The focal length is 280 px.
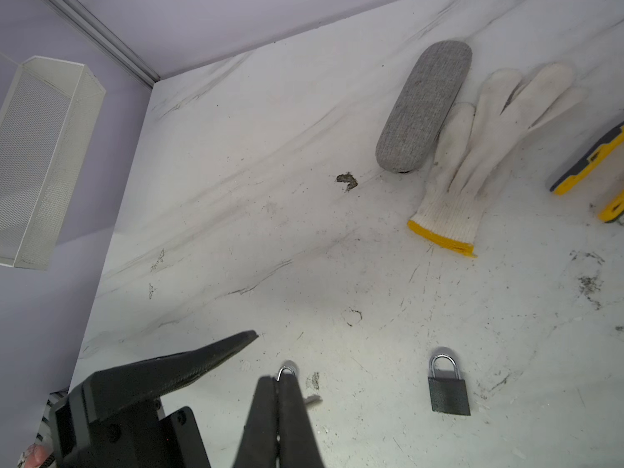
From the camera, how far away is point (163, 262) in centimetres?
49.1

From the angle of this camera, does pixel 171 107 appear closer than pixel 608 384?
No

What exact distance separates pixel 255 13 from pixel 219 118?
7.49 inches

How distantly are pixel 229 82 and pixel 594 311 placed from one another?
601 mm

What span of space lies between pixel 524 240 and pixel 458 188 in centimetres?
7.7

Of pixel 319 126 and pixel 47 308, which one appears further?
pixel 47 308

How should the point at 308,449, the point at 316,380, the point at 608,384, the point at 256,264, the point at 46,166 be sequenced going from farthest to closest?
the point at 46,166 → the point at 256,264 → the point at 316,380 → the point at 608,384 → the point at 308,449

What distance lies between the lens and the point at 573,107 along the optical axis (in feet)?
1.06

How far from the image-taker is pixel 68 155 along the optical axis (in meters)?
0.41

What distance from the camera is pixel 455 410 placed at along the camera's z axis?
11.27 inches

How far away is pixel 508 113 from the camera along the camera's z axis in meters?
0.33

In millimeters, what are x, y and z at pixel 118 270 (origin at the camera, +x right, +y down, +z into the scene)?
(-403, 72, 535)

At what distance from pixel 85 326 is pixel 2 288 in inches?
6.81

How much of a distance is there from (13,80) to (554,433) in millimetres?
841

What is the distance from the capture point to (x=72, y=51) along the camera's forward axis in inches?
20.45

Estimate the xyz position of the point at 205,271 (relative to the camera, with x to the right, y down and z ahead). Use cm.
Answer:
(-18.1, 5.9, 45.0)

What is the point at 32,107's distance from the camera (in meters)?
0.43

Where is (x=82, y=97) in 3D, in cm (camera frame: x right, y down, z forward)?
(-38.2, -21.3, 41.6)

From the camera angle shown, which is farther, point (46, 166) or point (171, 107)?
point (171, 107)

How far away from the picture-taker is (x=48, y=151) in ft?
1.49

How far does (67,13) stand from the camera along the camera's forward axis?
0.50m

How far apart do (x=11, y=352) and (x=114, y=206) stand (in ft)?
1.07

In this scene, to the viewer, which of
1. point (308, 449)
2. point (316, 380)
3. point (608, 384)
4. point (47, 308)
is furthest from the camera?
point (47, 308)
